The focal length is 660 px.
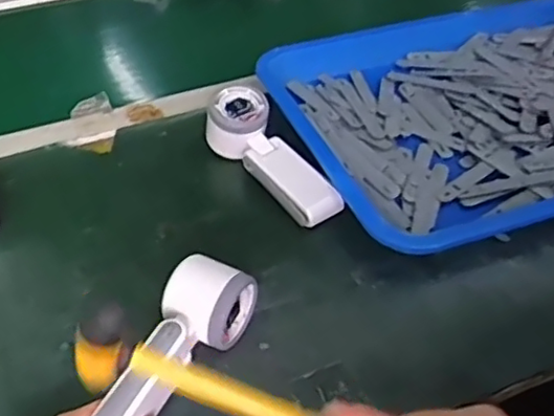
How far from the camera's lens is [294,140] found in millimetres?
638

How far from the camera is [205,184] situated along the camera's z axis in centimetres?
64.0

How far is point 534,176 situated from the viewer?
633 millimetres

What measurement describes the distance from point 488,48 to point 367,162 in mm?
268

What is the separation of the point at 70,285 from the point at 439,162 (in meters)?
0.37

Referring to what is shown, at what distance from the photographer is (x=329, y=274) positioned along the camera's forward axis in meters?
0.55

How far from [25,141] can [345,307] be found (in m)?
0.37

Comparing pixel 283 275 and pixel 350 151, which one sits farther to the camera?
pixel 350 151

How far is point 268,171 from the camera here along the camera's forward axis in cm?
61.3

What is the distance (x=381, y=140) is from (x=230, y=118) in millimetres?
151

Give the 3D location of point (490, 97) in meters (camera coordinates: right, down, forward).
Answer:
(0.226, -0.117, 0.738)

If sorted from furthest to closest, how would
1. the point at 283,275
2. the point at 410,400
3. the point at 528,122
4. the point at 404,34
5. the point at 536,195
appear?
the point at 404,34 > the point at 528,122 > the point at 536,195 > the point at 283,275 > the point at 410,400

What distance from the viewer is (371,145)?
65.7 cm

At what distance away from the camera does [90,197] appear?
0.60 m

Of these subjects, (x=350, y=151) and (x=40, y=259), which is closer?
(x=40, y=259)

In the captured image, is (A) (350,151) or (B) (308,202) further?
(A) (350,151)

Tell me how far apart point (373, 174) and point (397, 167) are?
0.081 feet

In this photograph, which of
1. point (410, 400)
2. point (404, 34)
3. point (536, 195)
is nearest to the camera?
point (410, 400)

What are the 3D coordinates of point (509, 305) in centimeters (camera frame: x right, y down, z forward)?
(18.5, 7.9, 55.0)

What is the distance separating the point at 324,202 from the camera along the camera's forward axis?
23.29 inches

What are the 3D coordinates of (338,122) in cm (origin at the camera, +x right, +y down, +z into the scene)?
(6.0, -8.6, 67.9)

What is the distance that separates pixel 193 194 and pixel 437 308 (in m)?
0.25

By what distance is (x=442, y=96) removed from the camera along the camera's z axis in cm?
73.4
